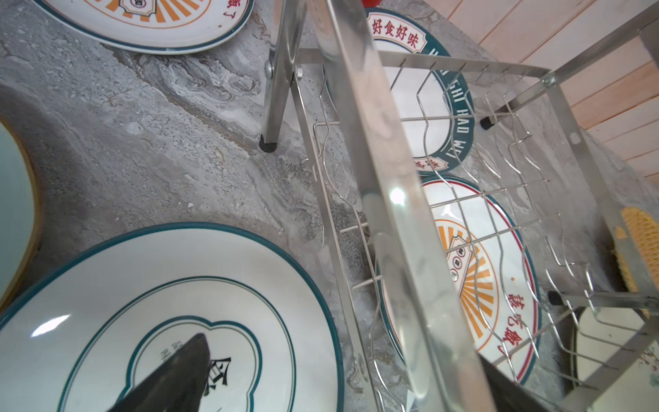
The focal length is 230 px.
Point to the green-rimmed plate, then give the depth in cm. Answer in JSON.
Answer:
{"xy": [178, 285], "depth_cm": 16.0}

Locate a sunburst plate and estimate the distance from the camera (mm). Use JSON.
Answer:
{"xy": [517, 271], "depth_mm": 256}

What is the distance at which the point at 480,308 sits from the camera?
239 mm

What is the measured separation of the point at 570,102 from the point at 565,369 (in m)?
0.427

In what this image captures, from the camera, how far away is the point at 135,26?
19.5 centimetres

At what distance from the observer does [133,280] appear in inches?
5.97

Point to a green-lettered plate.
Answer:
(402, 99)

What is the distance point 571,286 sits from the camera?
306 mm

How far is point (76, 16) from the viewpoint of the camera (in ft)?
0.572

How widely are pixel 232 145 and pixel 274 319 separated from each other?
0.456ft

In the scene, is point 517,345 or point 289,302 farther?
point 517,345

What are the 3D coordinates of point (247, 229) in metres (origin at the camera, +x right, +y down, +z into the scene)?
(-0.061, 0.013, 0.187)

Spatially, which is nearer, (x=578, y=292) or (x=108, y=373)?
(x=108, y=373)

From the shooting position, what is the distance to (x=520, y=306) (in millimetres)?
246

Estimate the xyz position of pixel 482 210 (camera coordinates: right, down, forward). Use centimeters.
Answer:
(18.4, -0.2, 26.7)

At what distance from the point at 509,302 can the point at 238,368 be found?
27.5 cm

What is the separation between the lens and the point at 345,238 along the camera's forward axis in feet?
0.702

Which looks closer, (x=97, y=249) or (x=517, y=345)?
(x=97, y=249)

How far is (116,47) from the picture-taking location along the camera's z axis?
7.47 inches

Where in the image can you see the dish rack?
[392, 214]

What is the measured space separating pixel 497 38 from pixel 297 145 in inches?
16.25
